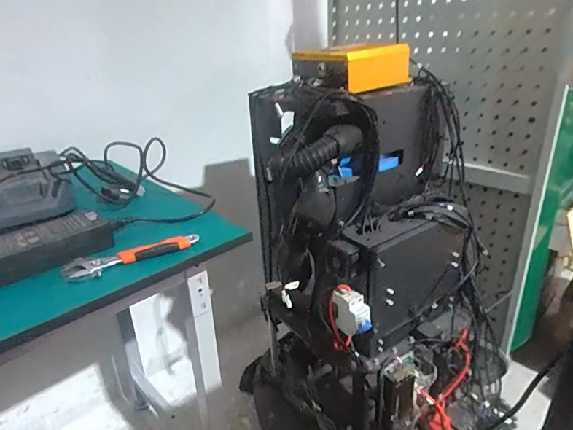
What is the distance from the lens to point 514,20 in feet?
3.031

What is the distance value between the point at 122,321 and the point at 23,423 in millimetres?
405

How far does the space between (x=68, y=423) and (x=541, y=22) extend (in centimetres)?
157.7

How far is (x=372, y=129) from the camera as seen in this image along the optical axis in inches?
29.63

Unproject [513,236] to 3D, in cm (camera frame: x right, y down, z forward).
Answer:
(59.0, 5.6, 106.7)

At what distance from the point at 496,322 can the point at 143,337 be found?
1051 millimetres

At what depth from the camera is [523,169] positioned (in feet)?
3.290

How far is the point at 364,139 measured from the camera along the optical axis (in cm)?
77.4

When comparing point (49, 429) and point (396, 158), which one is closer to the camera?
point (396, 158)

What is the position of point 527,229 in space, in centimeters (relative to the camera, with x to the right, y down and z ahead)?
(61.1, 3.6, 104.2)

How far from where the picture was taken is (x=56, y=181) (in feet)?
2.326

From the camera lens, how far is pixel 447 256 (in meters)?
0.874

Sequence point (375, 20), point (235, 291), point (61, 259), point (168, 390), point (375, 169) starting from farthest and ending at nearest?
1. point (235, 291)
2. point (168, 390)
3. point (375, 20)
4. point (375, 169)
5. point (61, 259)

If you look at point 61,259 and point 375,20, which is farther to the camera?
point 375,20

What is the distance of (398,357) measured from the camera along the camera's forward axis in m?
0.816

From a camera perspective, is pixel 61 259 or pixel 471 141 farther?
pixel 471 141

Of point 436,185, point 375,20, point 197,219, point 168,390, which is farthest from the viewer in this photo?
point 168,390

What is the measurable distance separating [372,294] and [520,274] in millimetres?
545

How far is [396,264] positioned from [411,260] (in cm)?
4.8

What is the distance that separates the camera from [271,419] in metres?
1.075

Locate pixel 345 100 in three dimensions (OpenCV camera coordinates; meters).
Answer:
(0.104, -0.204, 0.732)

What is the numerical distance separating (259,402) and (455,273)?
616 mm

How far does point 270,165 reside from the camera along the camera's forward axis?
2.615 ft
